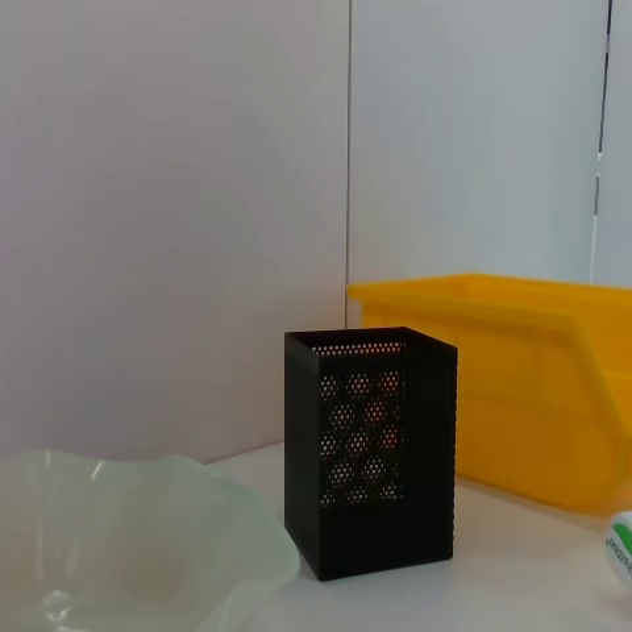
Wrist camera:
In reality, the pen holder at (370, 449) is 9.0 centimetres wide.
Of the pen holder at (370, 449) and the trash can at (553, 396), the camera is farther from the trash can.
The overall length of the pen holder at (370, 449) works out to 12.7 centimetres.
